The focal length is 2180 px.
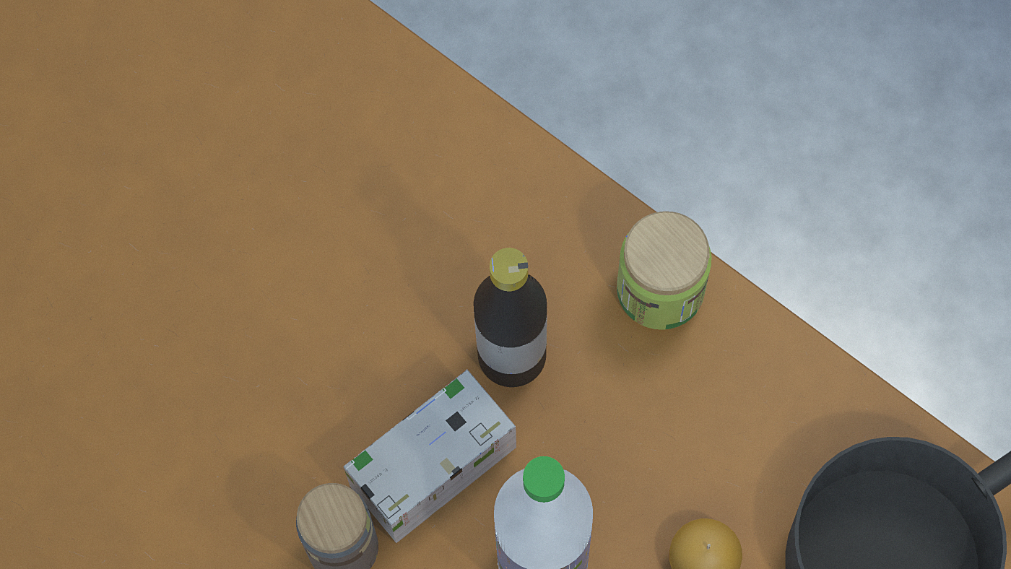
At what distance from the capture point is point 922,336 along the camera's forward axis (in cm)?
281.5

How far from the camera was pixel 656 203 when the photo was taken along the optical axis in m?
2.881

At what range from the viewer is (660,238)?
1829mm

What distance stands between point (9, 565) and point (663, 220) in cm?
62.6

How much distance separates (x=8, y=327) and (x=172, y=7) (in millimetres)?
337

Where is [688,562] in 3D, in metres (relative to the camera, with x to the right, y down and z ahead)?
(0.150, 0.229, 1.792)

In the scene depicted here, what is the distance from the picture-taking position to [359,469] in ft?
5.907

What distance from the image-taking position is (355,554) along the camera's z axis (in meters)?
1.758

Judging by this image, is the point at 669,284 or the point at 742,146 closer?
the point at 669,284

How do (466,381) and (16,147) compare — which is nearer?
(466,381)

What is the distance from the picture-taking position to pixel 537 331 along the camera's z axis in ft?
5.836

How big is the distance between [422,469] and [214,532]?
0.197 metres

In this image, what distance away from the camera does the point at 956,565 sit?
1.835 metres

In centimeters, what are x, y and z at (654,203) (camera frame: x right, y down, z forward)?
(19.7, -10.6, 288.1)

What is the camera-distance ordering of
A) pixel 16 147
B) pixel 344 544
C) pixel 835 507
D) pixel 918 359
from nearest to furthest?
pixel 344 544, pixel 835 507, pixel 16 147, pixel 918 359

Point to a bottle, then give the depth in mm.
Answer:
(510,321), 1747 mm

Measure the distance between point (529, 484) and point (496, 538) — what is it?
16.2 cm

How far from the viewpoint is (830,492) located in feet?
6.093
